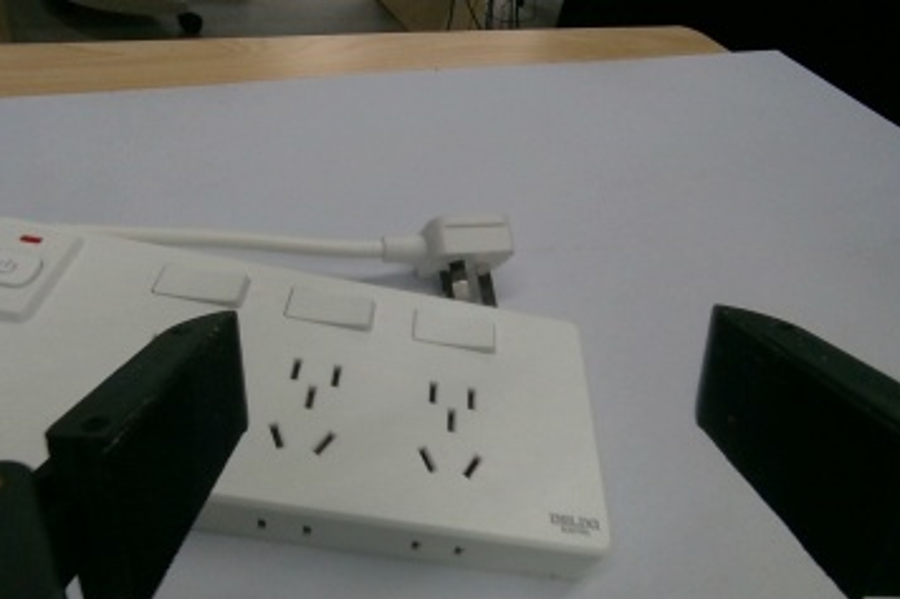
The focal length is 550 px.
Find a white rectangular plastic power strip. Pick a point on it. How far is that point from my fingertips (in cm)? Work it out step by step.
Where the fingertips would meet: pixel (464, 334), depth ~ 11.2 cm
White rectangular plastic power strip: pixel (415, 453), depth ~ 16.1 cm
Ahead = object depth - fingertip depth = 16.1 - 11.2 = 4.9 cm
Right of the fingertips ~ -1.0 cm
Down from the fingertips ~ 3.8 cm
Straight-line distance = sqrt(ahead**2 + right**2 + down**2) = sqrt(4.9**2 + (-1.0)**2 + 3.8**2) = 6.3 cm
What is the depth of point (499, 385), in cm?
18.2
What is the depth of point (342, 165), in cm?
28.4
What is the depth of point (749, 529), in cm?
19.2
